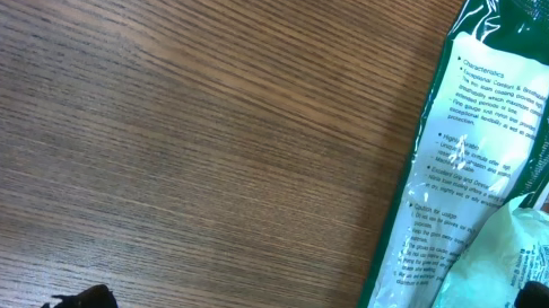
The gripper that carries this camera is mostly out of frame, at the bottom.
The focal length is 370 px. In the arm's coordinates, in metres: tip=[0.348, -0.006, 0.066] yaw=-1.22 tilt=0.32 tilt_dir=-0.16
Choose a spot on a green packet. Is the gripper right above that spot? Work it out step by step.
Green packet: pixel (541, 34)
Where the gripper would land: (295, 217)
Error right in the image: about 0.108 m
Error up in the image: about 0.084 m
Image right, in the arm's axes = (cos(yaw), sin(yaw)) = (cos(-1.22), sin(-1.22)) = (0.344, -0.939)
Image up, in the arm's axes = (-sin(yaw), cos(yaw)) = (0.939, 0.344)
Move = error right * image right + error up * image up = 0.108 * (0.344, -0.939) + 0.084 * (0.939, 0.344) = (0.116, -0.073) m
Target = tip + move = (0.348, -0.006) + (0.116, -0.073) = (0.464, -0.079) m
Distance to move = sqrt(0.116^2 + (-0.073)^2) = 0.137 m
Lined up (within 0.02 m)? 0.137 >= 0.02, so no
